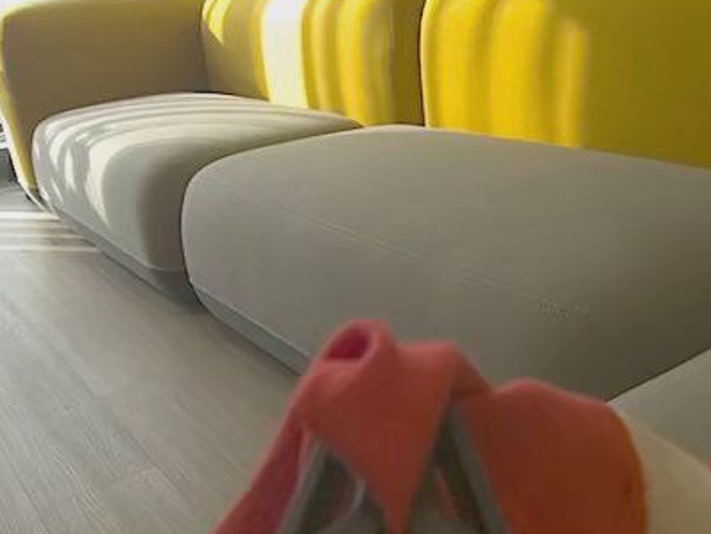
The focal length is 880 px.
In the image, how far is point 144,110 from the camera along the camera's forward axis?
2473 millimetres

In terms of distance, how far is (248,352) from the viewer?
1754 millimetres

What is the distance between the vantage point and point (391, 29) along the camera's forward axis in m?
2.06

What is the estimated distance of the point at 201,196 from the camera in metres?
1.71

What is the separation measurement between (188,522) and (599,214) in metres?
0.70

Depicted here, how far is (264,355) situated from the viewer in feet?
5.67

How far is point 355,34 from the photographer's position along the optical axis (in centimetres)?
217.1

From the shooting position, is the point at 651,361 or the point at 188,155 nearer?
the point at 651,361

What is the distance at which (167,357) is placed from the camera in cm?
177.6

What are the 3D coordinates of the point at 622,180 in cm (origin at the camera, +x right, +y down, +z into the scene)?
(37.9, -12.4, 123.3)

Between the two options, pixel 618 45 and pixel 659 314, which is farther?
pixel 618 45

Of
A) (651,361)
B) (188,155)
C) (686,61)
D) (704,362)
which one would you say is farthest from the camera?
(188,155)

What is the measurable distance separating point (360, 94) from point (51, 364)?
0.96m

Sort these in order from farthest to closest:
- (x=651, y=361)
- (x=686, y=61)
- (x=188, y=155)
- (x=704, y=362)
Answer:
(x=188, y=155)
(x=686, y=61)
(x=651, y=361)
(x=704, y=362)

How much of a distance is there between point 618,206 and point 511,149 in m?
0.40

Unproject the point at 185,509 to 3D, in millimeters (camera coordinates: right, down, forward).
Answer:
(-242, 346, 1247)

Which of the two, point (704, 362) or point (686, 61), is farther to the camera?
point (686, 61)

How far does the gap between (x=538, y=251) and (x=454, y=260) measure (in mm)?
110

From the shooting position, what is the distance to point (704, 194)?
1.14m

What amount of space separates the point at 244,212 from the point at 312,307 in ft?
0.90

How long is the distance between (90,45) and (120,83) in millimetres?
144

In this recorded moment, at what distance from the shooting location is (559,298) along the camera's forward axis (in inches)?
36.71

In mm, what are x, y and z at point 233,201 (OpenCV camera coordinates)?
(-218, -116, 1593)
